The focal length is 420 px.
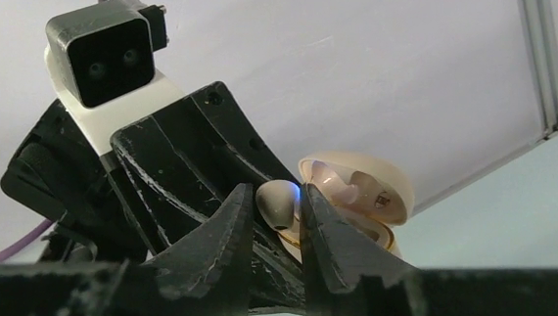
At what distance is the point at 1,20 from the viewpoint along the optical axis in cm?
52.6

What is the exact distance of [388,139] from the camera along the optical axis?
72.6cm

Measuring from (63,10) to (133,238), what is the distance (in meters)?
0.386

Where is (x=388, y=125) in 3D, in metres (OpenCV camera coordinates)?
(0.185, -0.055, 0.715)

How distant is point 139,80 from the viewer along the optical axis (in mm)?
210

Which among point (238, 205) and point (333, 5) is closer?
point (238, 205)

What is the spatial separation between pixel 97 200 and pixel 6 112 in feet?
1.314

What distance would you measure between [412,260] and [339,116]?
25.3 centimetres

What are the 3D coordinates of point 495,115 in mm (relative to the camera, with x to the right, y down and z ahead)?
(390, -76, 752)

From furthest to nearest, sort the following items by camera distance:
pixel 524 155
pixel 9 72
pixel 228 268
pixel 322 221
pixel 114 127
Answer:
1. pixel 524 155
2. pixel 9 72
3. pixel 114 127
4. pixel 322 221
5. pixel 228 268

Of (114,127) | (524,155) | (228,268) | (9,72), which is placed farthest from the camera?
(524,155)

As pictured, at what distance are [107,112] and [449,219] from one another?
0.615m

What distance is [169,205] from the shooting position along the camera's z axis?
0.187 m

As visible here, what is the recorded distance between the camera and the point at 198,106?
205 millimetres

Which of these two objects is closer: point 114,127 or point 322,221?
point 322,221

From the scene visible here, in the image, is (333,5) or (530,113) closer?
(333,5)

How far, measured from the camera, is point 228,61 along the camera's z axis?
611 mm

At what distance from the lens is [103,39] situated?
0.188 m

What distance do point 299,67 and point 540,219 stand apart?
16.41 inches

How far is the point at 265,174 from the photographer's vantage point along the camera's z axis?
0.190 metres

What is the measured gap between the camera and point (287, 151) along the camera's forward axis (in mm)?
695

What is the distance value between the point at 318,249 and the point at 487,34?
71.2 centimetres

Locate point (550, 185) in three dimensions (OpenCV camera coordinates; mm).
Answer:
(419, 42, 646)
